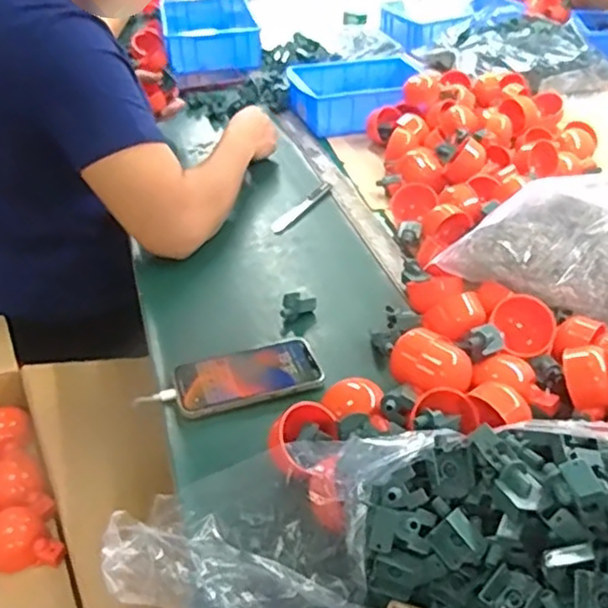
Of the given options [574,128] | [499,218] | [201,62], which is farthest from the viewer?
[201,62]

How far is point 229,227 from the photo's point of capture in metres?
0.96

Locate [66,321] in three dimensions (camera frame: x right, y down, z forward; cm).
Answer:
(-36.6, 2.7, 103.1)

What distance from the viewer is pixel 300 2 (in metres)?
2.04

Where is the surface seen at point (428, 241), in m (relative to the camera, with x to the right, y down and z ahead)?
(0.154, -0.078, 0.830)

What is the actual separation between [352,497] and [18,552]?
0.40 meters

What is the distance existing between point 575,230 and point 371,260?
0.799 feet

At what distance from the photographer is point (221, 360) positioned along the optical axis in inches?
27.87

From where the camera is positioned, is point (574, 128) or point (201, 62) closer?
point (574, 128)

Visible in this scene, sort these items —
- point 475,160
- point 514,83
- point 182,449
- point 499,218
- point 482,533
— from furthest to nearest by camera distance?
point 514,83 → point 475,160 → point 499,218 → point 182,449 → point 482,533

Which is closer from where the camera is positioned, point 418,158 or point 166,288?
point 166,288

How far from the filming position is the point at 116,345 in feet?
3.61

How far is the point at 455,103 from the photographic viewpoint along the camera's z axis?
109.0 centimetres

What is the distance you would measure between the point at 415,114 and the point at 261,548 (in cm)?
82.2

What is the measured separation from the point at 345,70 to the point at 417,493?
3.333 feet

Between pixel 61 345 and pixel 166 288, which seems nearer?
pixel 166 288

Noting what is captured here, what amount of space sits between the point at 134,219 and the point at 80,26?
0.775 ft

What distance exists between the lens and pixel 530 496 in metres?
0.44

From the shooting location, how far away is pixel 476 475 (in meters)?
0.48

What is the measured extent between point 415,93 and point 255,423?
712 millimetres

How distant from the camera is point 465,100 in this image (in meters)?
1.13

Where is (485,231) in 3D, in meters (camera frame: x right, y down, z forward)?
(0.203, -0.081, 0.750)

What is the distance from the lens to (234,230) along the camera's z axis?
37.61 inches
